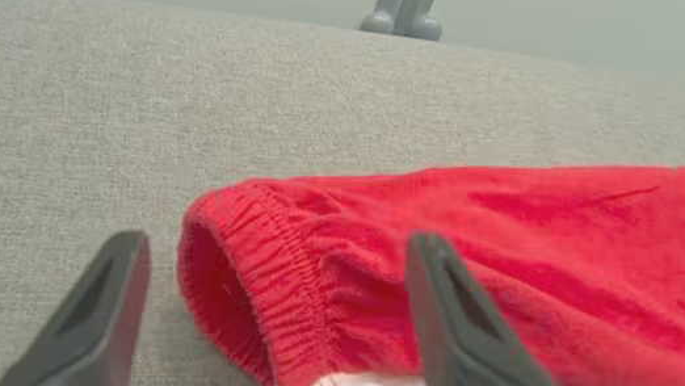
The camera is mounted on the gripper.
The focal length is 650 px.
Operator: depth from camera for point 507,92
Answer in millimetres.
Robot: The camera sees point 507,92 at a depth of 395 millimeters.
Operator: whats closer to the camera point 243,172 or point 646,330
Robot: In this photo, of point 243,172 and point 646,330, the one closer to the camera is point 646,330.
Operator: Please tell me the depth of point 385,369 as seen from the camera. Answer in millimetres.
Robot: The estimated depth of point 385,369 from the camera is 161 millimeters.
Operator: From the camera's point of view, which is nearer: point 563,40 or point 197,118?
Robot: Comparing point 563,40 with point 197,118, the nearer to the camera is point 197,118.
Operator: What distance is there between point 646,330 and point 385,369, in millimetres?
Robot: Point 385,369 lies at a distance from point 646,330 of about 87 millimeters.
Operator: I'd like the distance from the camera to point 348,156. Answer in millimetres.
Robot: In camera coordinates, point 348,156 has a depth of 291 millimeters.
